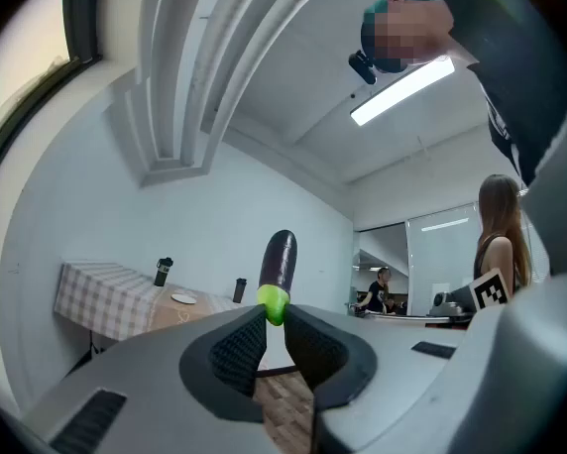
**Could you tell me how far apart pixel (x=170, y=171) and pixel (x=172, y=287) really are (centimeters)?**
111.7 centimeters

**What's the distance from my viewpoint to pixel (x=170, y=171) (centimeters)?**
124.3 centimeters

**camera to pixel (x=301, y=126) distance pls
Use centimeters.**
207.0 centimeters

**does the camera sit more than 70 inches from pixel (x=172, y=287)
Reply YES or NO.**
NO

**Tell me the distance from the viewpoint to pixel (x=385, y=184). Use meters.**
2.695 meters

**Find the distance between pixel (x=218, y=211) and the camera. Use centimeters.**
145.7 centimeters

